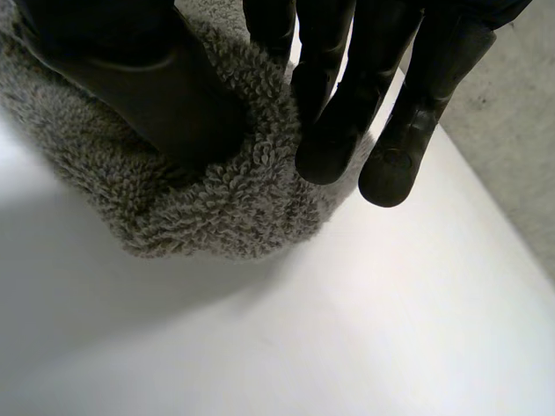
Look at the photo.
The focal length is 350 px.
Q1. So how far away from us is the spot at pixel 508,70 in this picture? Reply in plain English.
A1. 568mm.

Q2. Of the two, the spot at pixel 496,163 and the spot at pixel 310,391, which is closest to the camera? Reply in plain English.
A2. Pretty sure it's the spot at pixel 310,391.

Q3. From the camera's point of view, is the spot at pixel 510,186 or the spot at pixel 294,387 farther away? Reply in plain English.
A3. I'd go with the spot at pixel 510,186.

